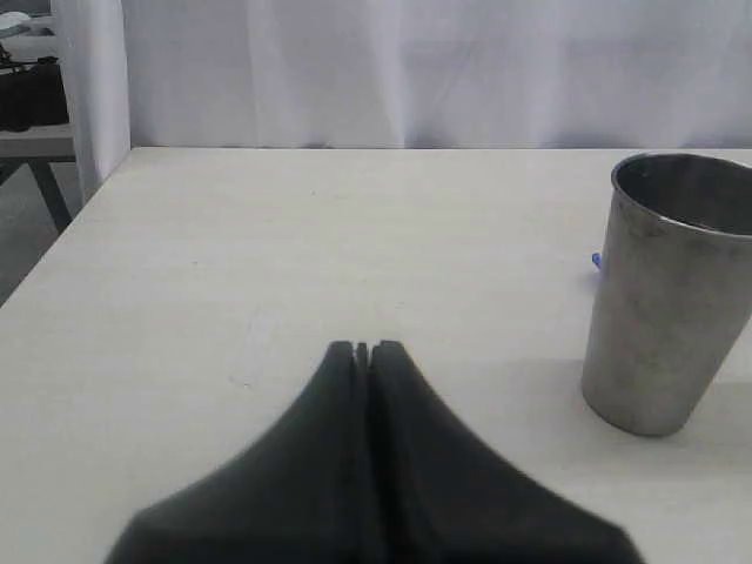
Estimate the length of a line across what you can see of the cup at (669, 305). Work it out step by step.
True size ≈ 15.8 cm
Edges: (657, 436), (685, 153)
Apparent size = √((685 − 657)² + (436 − 153)²) = 284 px
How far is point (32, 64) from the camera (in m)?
0.774
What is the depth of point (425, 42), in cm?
62.2
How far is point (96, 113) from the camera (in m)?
0.584
